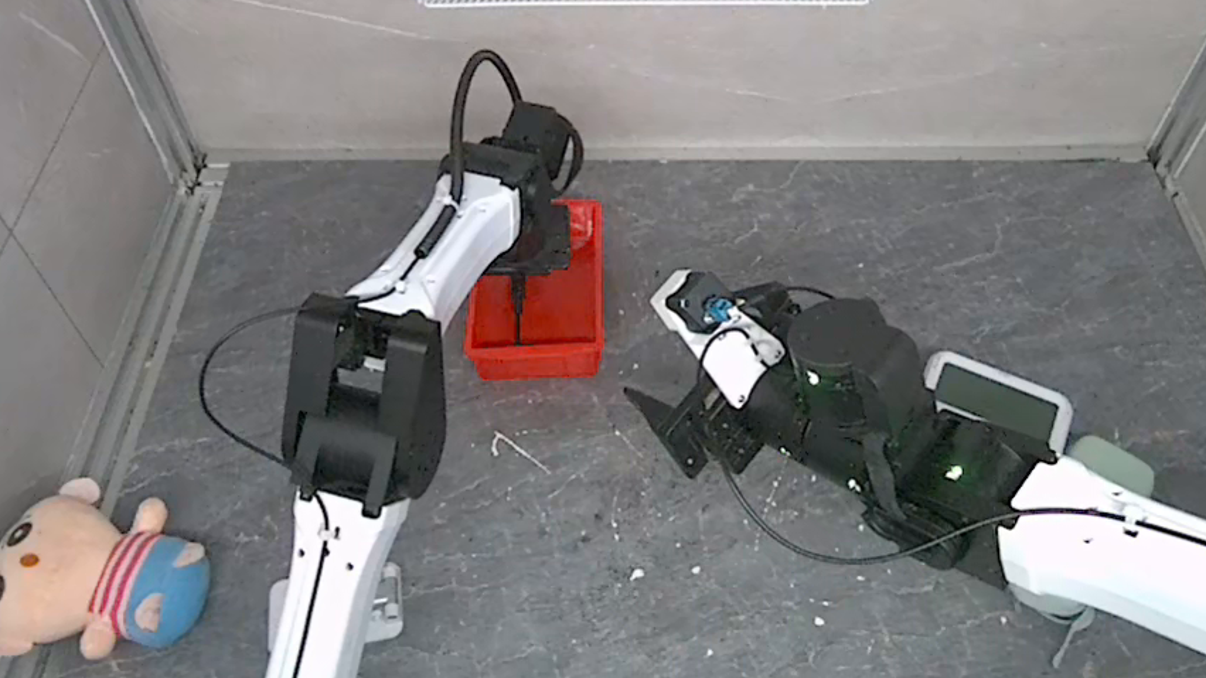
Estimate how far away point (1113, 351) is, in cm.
106.4
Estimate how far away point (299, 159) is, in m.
1.231
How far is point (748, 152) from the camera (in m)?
1.256
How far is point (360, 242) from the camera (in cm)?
115.2
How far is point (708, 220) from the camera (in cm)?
117.8
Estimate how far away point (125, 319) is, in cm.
115.4
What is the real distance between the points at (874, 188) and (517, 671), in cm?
66.6
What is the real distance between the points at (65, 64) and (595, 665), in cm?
78.2
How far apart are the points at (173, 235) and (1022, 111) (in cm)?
102.1
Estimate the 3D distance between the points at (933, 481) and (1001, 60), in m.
0.730
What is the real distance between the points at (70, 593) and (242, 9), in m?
0.605
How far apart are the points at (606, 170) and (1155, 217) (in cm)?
63.5
